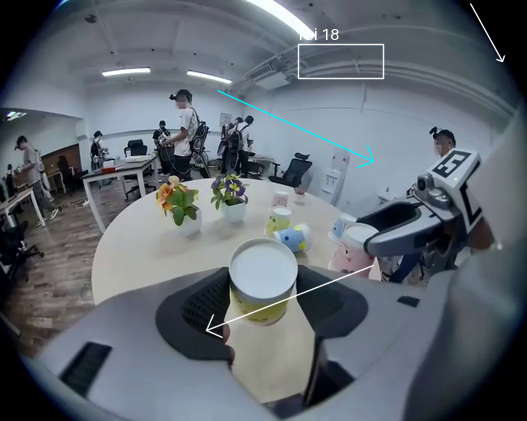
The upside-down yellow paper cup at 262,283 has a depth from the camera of 8cm.
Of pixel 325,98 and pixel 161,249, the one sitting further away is pixel 325,98.
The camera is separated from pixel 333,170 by 206cm.
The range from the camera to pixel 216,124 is 404cm.
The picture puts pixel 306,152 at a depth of 263cm.
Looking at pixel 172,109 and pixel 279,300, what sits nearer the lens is pixel 279,300.
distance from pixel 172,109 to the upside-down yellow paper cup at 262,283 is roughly 520cm
